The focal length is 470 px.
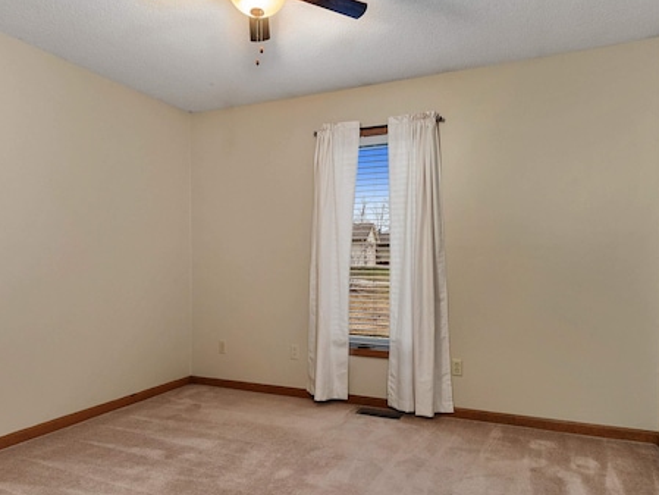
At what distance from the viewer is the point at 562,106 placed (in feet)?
10.4

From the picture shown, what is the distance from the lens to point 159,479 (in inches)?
96.1

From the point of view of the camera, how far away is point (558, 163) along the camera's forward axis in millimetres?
3157

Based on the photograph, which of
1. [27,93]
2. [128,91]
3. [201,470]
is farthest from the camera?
[128,91]

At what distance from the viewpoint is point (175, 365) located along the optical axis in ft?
14.1

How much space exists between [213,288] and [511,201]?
2.72m

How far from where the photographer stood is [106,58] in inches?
132

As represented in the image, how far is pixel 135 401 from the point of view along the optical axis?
3.84m

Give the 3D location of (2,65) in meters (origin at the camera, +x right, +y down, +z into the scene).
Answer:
(-2.01, -1.11, 3.00)

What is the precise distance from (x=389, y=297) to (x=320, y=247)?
69 cm

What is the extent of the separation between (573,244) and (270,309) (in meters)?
2.47

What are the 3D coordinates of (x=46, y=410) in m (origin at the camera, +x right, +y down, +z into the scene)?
(-1.90, 1.10, 3.16)

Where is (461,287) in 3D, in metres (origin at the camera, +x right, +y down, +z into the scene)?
(0.98, 0.30, 3.40)

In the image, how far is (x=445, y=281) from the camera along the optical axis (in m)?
3.41

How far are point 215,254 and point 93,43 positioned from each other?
193 cm

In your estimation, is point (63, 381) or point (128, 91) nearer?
point (63, 381)

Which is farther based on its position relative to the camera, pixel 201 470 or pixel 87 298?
pixel 87 298

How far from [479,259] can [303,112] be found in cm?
195

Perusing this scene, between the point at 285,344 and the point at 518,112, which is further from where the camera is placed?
the point at 285,344

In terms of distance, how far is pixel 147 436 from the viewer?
3.07 meters

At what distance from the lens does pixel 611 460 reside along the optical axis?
2.58 meters

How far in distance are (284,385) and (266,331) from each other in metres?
0.50

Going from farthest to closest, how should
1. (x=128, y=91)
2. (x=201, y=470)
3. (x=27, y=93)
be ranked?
1. (x=128, y=91)
2. (x=27, y=93)
3. (x=201, y=470)
